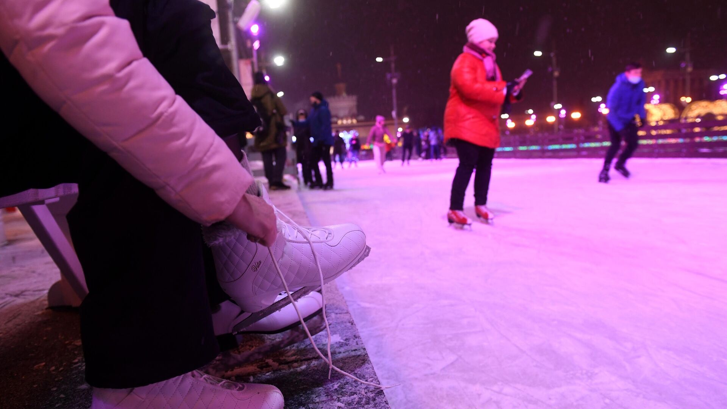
how long the person wearing face mask at (475, 117) in real life
A: 1.78 m
B: 3.62 m
-> A
How far does the person wearing face mask at (475, 117) sit from the black trousers at (466, 170)?
A: 0.31 m
B: 0.46 m
-> B
Any idea how wide the person wearing face mask at (475, 117) is?
A: 0.69 m
B: 0.31 m
C: 0.47 m
-> C
